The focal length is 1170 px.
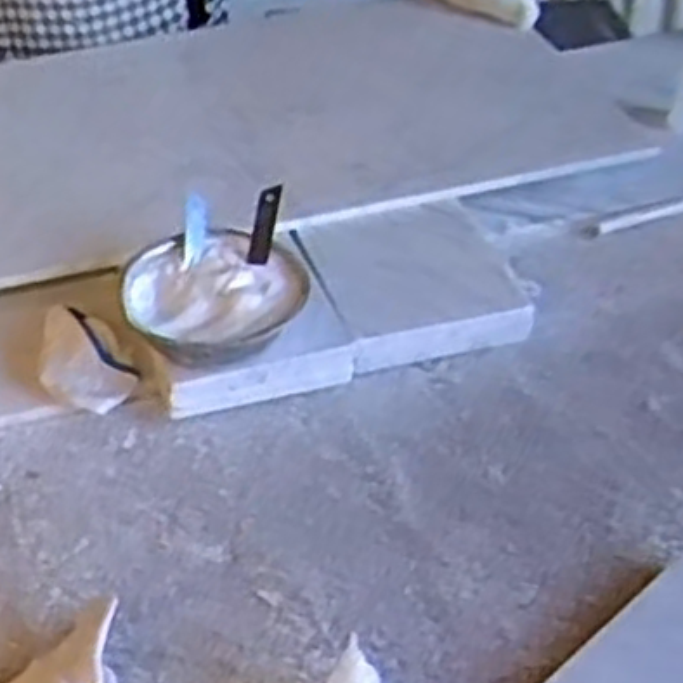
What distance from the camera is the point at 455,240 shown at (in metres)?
1.027

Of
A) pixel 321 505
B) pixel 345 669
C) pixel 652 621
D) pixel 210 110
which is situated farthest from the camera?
pixel 210 110

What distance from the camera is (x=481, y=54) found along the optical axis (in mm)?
1190

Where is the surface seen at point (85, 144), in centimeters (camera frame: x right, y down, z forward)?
(-23.6, -18.1, 108.9)

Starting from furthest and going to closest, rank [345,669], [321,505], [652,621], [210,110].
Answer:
[210,110], [321,505], [652,621], [345,669]

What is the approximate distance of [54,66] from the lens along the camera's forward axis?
1216 mm

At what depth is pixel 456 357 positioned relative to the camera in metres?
0.957

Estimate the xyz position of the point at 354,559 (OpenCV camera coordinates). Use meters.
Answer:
(0.009, 0.153, 0.821)

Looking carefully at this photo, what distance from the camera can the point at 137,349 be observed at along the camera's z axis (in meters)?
0.928

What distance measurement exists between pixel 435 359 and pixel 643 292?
0.196 m

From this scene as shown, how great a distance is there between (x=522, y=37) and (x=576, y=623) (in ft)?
2.124

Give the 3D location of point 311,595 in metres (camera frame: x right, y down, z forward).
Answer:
(-0.020, 0.175, 0.797)

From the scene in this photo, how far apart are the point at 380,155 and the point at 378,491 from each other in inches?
13.32

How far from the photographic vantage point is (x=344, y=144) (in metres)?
1.067

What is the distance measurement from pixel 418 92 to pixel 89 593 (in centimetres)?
58.6

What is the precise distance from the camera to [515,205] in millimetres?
1074

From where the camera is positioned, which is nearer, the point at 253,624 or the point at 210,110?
the point at 253,624

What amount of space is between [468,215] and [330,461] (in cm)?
28.0

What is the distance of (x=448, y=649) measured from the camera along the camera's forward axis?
2.512ft

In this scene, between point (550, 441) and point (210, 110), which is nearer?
point (550, 441)

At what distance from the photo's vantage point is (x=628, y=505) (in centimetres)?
86.0

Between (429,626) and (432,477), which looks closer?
(429,626)

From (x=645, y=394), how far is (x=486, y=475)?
152 millimetres
